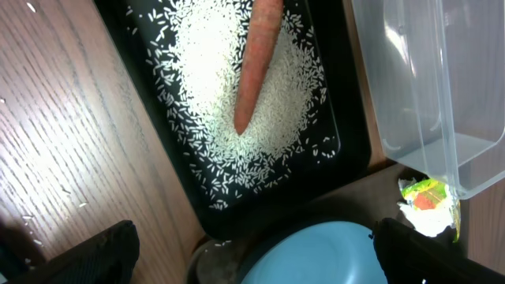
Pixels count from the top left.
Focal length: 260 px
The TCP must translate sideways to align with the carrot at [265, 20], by 10 mm to the right.
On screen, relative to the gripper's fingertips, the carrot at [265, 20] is higher.
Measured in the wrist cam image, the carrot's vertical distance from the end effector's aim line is 70 mm up.
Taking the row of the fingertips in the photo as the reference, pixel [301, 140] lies above it.
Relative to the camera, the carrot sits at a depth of 215 mm.
